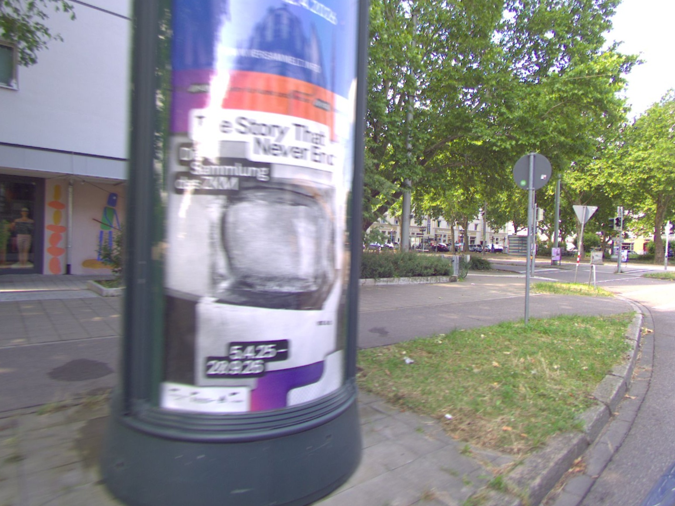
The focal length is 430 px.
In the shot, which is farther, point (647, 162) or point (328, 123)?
point (647, 162)

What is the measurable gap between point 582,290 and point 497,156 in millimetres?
16979

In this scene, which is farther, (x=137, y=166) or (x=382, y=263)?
(x=382, y=263)

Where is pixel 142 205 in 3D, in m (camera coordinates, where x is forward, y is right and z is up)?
(2.28, -1.03, 0.24)

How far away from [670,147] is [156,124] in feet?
171

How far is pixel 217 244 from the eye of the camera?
88.2 inches

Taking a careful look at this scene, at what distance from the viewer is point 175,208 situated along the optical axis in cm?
228

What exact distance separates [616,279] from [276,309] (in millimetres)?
18288

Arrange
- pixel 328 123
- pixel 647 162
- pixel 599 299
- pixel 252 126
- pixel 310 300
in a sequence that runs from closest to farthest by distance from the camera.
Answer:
pixel 252 126 < pixel 328 123 < pixel 310 300 < pixel 599 299 < pixel 647 162

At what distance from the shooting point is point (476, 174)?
3083 cm

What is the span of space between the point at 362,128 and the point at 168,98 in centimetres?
118

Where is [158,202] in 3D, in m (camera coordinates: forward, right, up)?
(2.28, -0.94, 0.25)

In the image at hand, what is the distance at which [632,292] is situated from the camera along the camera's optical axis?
47.6 feet

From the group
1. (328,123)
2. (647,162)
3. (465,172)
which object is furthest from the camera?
(647,162)

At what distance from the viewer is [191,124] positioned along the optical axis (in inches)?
88.6

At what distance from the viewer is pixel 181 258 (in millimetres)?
2266

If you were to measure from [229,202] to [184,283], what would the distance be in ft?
1.55

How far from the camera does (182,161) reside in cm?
229

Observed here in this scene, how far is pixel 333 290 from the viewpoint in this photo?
405 inches

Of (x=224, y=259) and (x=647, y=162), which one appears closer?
(x=224, y=259)

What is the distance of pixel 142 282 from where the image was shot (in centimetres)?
228

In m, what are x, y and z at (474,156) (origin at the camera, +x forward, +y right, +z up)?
(29.06, 9.29, 6.30)

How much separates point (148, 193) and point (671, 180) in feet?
169
